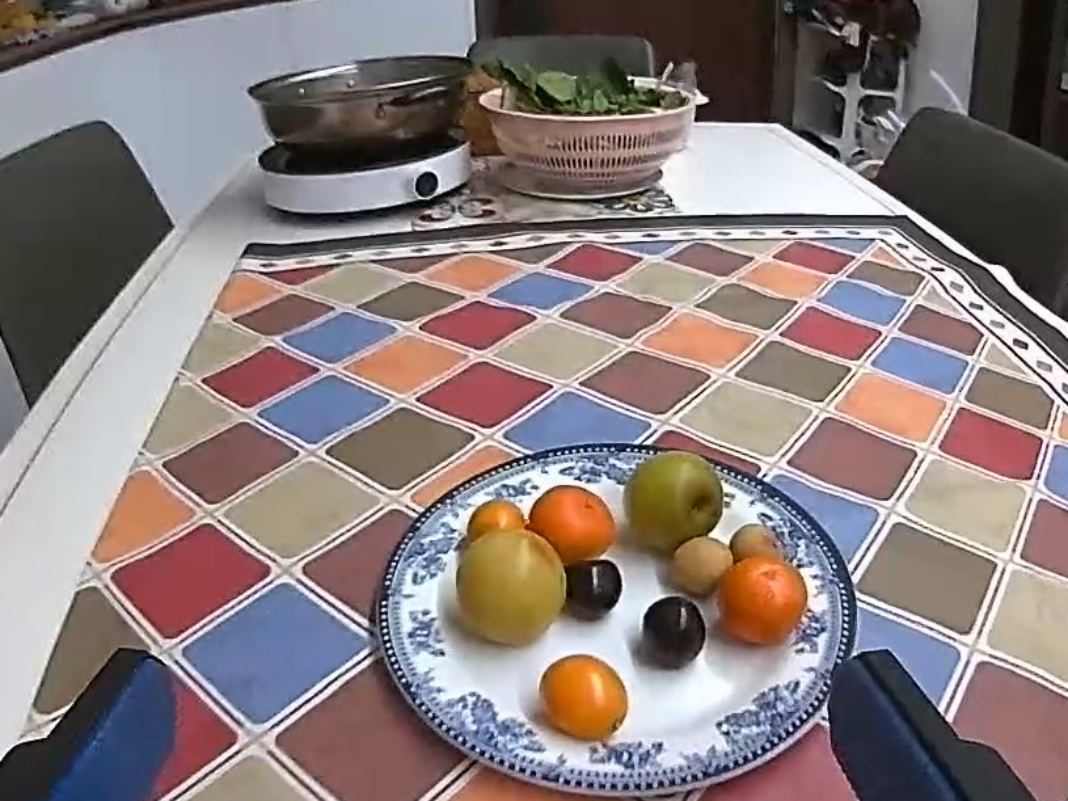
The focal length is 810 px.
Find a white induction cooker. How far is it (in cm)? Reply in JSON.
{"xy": [368, 176], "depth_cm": 81.0}
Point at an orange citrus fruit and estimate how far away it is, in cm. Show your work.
Location: (572, 523)
Endpoints: (544, 492), (604, 552)
Apparent size = sqrt((604 - 544)**2 + (552 - 492)**2) = 85 px
True size ~ 4.1 cm
Depth = focal length * true size / apparent size = 810 * 4.1 / 85 = 39.1 cm
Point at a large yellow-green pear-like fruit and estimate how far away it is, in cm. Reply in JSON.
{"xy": [509, 585], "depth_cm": 33.2}
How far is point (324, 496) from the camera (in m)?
0.452
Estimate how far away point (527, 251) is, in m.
0.753
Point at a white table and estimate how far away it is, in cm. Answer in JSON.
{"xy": [762, 156], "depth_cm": 105.0}
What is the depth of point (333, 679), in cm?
34.0
